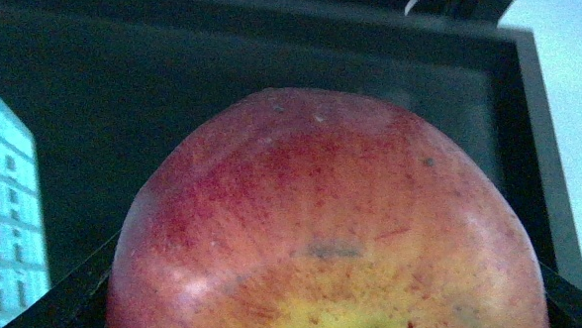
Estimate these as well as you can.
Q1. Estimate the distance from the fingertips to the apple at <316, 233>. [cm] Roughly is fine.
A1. Looks like 5 centimeters.

